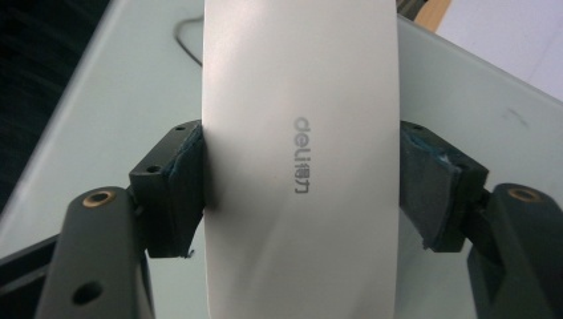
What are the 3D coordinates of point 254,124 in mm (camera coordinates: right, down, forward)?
(-9, -11, 91)

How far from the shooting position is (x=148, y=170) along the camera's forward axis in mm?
70

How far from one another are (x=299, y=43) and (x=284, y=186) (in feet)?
0.147

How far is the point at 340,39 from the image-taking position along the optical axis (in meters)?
0.088

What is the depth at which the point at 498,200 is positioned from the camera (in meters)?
0.060

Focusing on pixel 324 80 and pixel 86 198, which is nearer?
pixel 86 198

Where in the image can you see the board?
[100,100]

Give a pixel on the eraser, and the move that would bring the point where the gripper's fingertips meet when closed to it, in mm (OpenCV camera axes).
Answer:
(299, 133), offset (1, -4, -17)

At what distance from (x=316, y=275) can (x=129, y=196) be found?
0.062 metres

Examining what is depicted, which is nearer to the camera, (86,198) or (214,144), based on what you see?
(86,198)

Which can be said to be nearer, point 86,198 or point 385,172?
point 86,198

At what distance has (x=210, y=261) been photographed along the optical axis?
0.095m

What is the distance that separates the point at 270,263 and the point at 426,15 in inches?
19.28

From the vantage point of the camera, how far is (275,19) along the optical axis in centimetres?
8.9

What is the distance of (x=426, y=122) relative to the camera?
0.126 metres

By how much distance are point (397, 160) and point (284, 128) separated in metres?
0.037

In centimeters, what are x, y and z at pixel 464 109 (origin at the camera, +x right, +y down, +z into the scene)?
(7.9, -2.2, 12.4)

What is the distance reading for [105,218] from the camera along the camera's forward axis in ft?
0.201

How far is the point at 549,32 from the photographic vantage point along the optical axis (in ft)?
0.841
